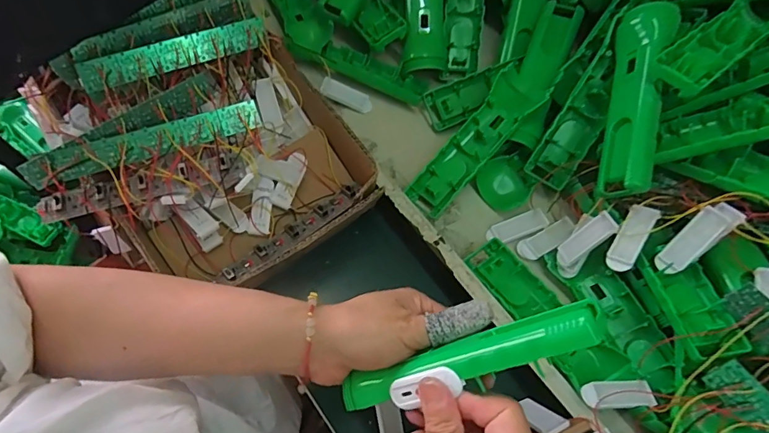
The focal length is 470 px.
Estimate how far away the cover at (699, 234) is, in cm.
37.2
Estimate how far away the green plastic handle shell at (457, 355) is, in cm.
27.0
